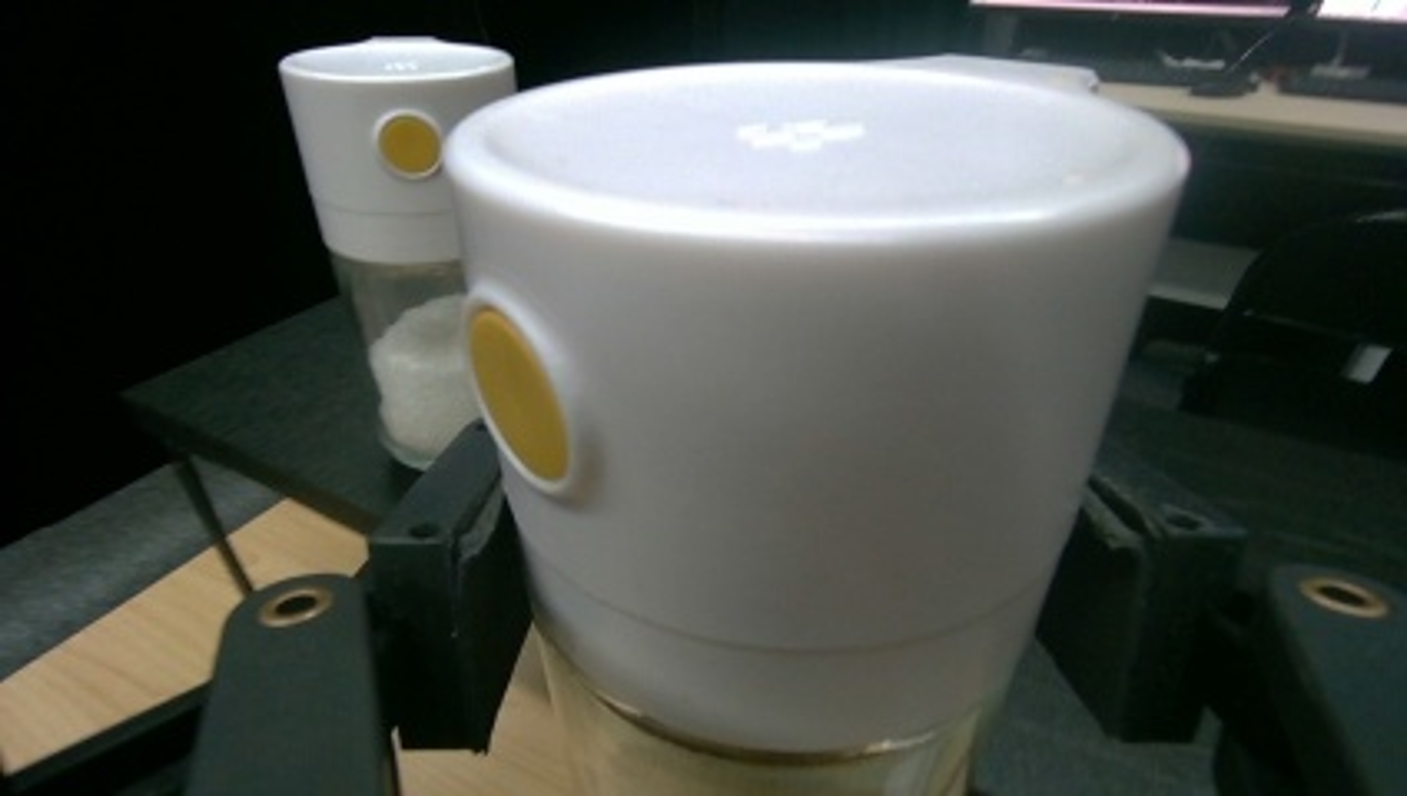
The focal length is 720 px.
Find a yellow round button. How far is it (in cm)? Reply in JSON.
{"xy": [406, 137], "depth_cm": 16.9}
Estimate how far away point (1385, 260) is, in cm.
81.7
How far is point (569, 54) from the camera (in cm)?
120.4
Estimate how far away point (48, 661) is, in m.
0.389
